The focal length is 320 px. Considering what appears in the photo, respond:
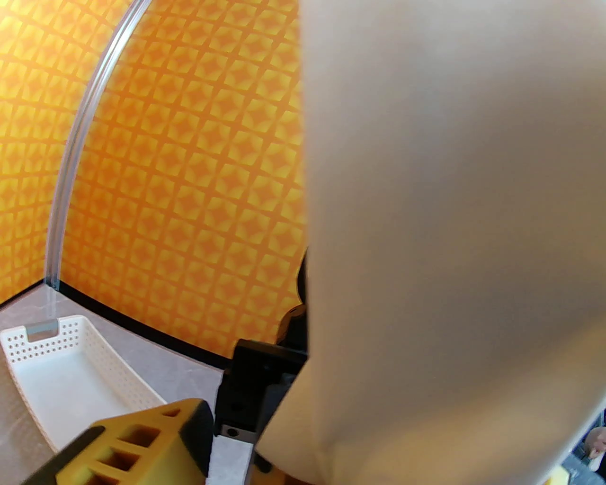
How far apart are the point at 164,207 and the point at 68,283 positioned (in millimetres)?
384

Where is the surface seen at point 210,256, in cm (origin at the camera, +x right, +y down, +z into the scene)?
(-20.2, 0.8, 67.7)

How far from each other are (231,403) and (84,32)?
0.738 metres

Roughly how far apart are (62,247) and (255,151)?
570 mm

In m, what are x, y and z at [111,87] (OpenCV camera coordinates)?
(-0.456, -0.392, 0.561)

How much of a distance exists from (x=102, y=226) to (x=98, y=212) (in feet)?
0.112

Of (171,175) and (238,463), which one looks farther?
(171,175)

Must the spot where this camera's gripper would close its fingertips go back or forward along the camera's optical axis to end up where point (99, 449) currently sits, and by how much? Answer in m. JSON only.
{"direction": "back", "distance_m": 0.042}

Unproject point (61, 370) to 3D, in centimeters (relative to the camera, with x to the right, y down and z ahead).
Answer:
(-44.3, 21.5, 41.3)

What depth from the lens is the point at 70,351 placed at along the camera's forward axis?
18.14 inches

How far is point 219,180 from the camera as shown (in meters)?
0.639

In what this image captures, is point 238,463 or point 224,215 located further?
point 224,215

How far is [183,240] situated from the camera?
26.21 inches

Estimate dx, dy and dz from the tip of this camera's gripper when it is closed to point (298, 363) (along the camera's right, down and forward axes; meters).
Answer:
(0.003, 0.003, 0.042)

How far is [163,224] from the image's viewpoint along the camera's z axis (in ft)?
2.148

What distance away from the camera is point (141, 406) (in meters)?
0.428

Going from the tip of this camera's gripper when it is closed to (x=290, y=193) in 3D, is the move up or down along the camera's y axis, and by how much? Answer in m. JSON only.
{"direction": "up", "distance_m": 0.170}

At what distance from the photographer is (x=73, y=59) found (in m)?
0.421

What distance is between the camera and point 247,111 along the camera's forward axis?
1.990 feet

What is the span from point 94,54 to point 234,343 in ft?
2.563

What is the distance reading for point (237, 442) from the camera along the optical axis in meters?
0.484

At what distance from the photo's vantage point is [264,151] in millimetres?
629

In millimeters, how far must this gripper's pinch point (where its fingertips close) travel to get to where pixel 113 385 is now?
530

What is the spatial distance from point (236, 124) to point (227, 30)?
0.237 m
